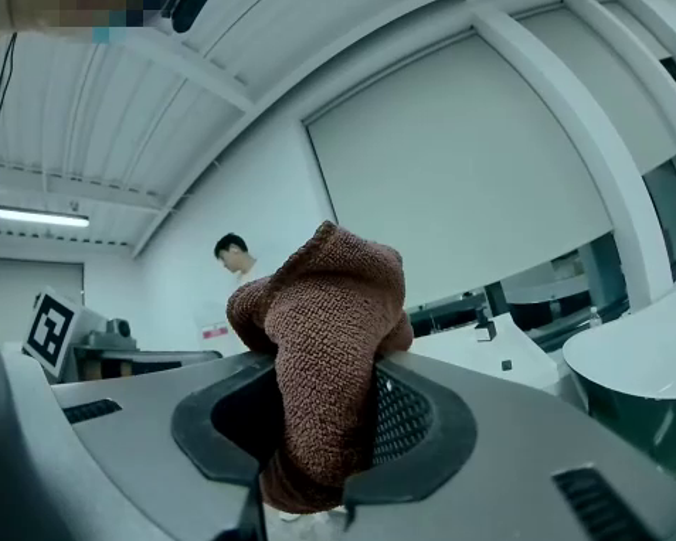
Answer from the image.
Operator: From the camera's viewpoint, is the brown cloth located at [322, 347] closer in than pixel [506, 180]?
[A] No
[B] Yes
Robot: B
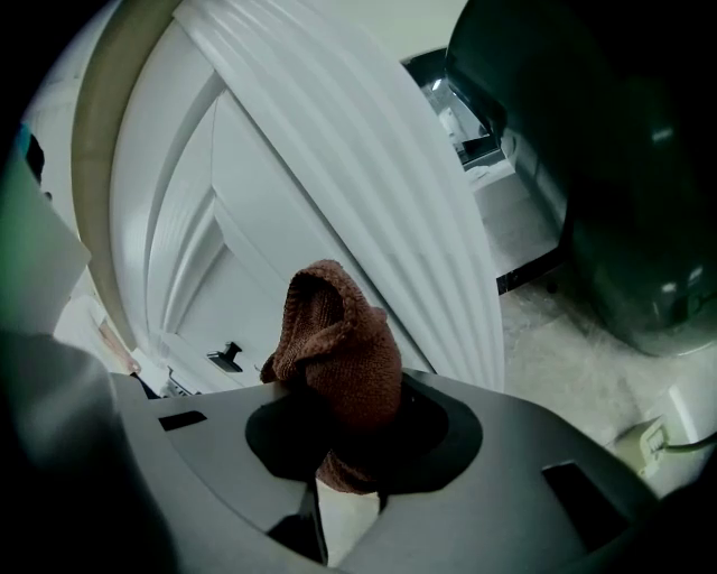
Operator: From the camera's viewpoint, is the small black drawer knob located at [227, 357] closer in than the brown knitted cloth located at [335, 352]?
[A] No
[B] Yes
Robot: A
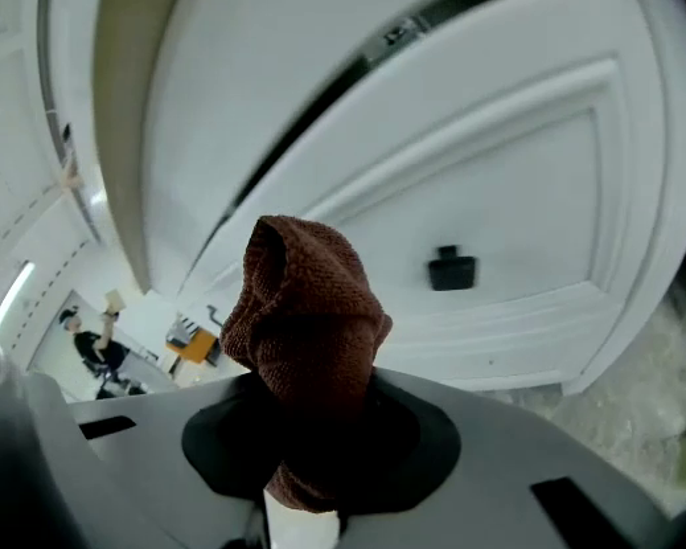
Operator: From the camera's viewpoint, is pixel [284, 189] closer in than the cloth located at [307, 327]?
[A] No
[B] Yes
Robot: A
